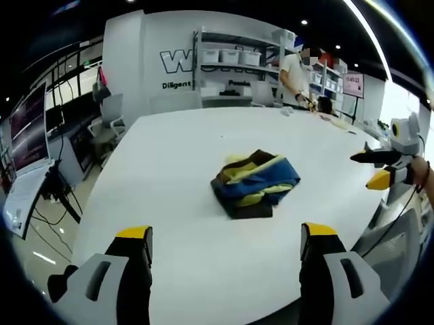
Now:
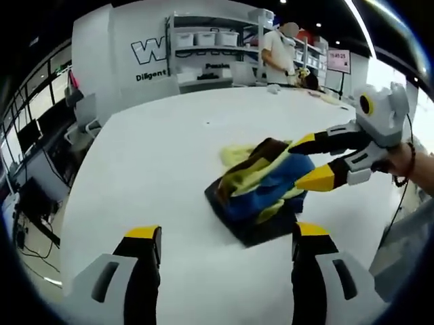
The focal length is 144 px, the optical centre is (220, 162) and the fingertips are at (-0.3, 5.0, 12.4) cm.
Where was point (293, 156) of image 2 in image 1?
[277, 165]
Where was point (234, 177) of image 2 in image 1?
[230, 172]
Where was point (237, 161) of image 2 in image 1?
[233, 161]
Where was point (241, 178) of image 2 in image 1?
[234, 173]
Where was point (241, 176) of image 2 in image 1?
[235, 172]
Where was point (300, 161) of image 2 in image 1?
[283, 169]
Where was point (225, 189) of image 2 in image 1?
[223, 179]
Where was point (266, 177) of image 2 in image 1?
[253, 174]
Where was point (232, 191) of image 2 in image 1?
[228, 181]
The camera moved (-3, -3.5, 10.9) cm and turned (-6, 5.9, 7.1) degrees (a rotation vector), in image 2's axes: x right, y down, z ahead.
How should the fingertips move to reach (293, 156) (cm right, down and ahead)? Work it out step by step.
In image 1: (277, 165)
Lens distortion: too large to triangulate
Estimated depth ≈ 23.8 cm
Right of the camera ≈ 13.4 cm
Down from the camera ≈ -1.1 cm
Offset = (right, down, depth) − fingertips = (13.4, -1.1, 23.8) − (-0.3, 5.0, 12.4) = (13.7, -6.1, 11.4) cm
Between the fingers? no
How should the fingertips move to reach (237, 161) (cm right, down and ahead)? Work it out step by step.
In image 1: (233, 161)
Lens distortion: too large to triangulate
Estimated depth ≈ 30.2 cm
Right of the camera = (x − centre x) × depth / focal length = (237 − 220) × 30.2 / 144 = 3.6 cm
Down from the camera = (y − centre y) × depth / focal length = (161 − 162) × 30.2 / 144 = -0.2 cm
Offset = (right, down, depth) − fingertips = (3.6, -0.2, 30.2) − (-0.3, 5.0, 12.4) = (3.9, -5.2, 17.8) cm
Between the fingers? no
